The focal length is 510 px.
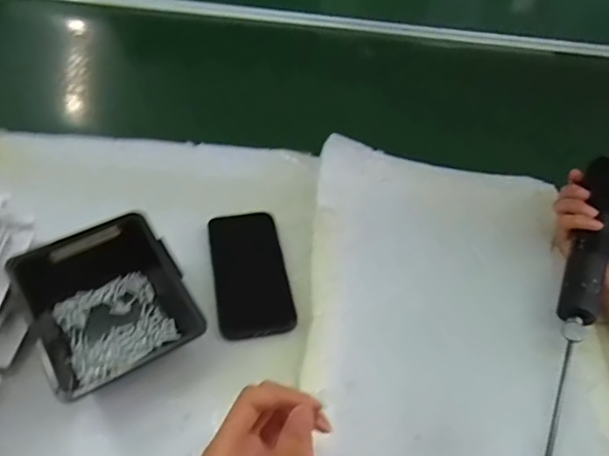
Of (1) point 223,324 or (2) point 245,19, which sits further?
(2) point 245,19

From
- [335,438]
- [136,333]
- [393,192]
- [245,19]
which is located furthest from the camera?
[245,19]

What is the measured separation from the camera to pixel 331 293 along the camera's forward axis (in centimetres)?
50.3

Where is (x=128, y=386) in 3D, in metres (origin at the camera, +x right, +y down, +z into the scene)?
(-0.148, 0.134, 0.429)

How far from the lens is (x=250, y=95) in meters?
1.234

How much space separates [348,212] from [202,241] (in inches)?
6.59

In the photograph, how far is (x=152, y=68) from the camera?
120.2cm

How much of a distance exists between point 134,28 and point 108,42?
77 mm

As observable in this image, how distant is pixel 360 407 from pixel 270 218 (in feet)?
0.735

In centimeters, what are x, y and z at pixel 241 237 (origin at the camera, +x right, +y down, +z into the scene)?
(-6.5, 1.0, 52.9)

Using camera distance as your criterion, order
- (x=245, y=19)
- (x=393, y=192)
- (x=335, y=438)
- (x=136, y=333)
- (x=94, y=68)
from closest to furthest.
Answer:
(x=335, y=438), (x=136, y=333), (x=393, y=192), (x=245, y=19), (x=94, y=68)

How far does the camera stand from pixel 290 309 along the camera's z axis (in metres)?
0.484

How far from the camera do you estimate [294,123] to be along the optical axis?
4.145 feet

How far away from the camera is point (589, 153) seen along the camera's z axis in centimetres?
121.7

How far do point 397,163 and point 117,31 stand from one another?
0.826 metres

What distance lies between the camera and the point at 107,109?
1.271m

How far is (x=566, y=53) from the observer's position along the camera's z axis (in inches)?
44.19

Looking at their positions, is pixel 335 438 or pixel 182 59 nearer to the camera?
pixel 335 438

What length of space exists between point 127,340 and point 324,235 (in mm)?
227

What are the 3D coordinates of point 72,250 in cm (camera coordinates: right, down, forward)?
(-20.8, 2.0, 45.5)

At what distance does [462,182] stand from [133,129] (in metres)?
0.944

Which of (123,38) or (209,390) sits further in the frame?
(123,38)

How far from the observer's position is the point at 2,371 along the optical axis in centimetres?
41.4
